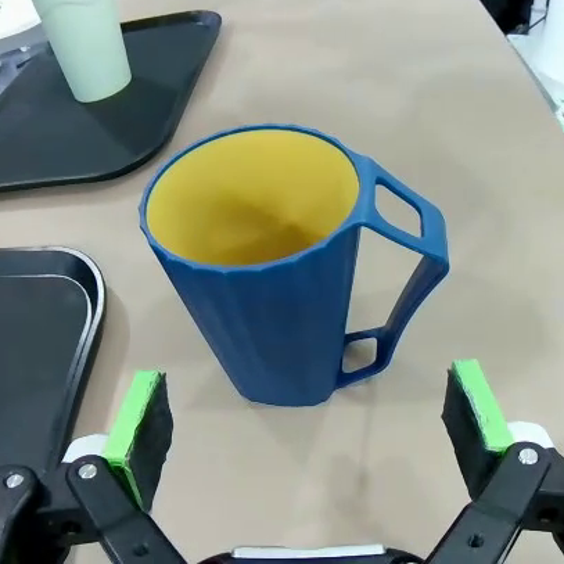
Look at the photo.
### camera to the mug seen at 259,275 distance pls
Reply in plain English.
In camera coordinates, the mug seen at 259,275 has a depth of 14.6 centimetres.

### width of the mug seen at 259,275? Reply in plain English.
Side to side, the width of the mug seen at 259,275 is about 9.0 centimetres.

